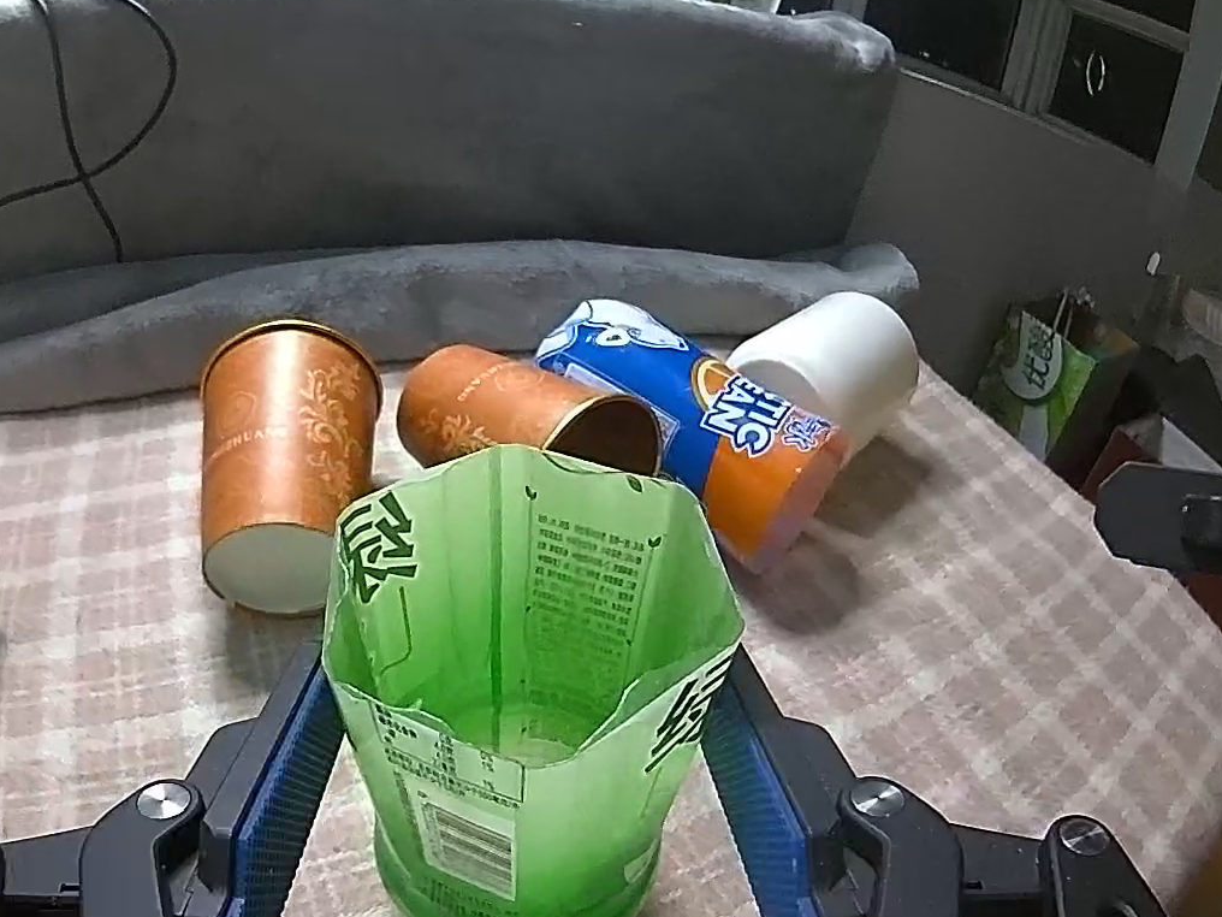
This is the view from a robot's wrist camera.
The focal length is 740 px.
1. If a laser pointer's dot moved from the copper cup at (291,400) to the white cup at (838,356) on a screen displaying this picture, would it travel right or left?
Right.
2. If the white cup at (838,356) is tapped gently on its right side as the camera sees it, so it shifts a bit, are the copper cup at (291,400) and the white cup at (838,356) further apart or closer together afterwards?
Closer together.
